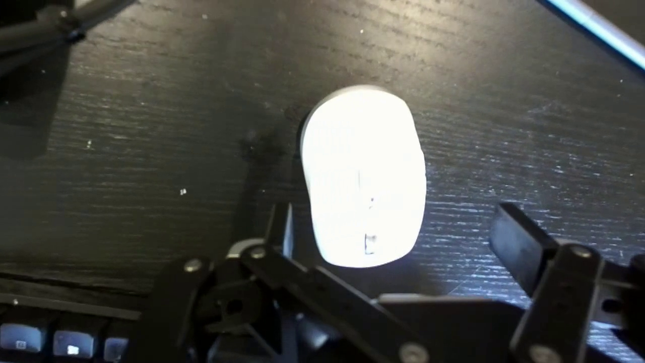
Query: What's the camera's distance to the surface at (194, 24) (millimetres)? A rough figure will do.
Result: 189 mm.
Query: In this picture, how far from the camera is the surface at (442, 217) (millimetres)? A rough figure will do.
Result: 220 mm.
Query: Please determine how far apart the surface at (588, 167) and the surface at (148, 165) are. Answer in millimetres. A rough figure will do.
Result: 254 mm.
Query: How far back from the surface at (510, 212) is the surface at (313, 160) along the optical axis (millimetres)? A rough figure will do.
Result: 41 mm.
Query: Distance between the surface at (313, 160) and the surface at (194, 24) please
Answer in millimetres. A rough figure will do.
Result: 92 mm.
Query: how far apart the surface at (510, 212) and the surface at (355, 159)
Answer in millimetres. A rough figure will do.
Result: 74 mm.
